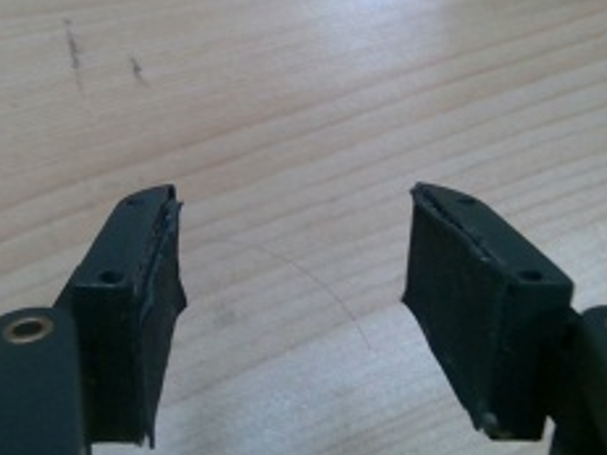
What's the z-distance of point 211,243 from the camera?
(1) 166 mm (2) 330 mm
(1) 166 mm
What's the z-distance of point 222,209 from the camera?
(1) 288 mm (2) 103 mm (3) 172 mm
(3) 172 mm
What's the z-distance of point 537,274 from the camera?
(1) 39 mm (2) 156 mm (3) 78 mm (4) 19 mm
(3) 78 mm
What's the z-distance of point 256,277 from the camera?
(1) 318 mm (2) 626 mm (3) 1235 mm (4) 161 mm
(4) 161 mm
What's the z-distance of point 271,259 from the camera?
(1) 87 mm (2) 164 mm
(2) 164 mm
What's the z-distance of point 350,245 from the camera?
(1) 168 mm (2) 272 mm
(1) 168 mm
